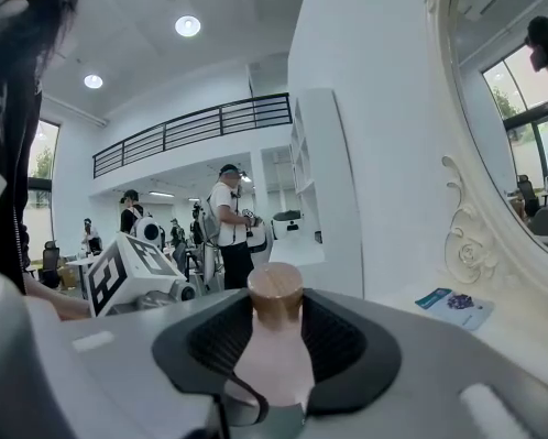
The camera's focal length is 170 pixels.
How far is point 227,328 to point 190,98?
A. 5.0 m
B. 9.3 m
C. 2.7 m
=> A
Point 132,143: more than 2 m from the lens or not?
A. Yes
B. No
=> A
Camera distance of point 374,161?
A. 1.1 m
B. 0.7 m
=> B
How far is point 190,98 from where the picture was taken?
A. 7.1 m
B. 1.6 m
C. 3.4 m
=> C
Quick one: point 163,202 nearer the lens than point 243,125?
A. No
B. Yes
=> A
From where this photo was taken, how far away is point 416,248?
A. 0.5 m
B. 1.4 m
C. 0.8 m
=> A
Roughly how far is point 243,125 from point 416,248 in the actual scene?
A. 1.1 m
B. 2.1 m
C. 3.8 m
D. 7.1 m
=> C
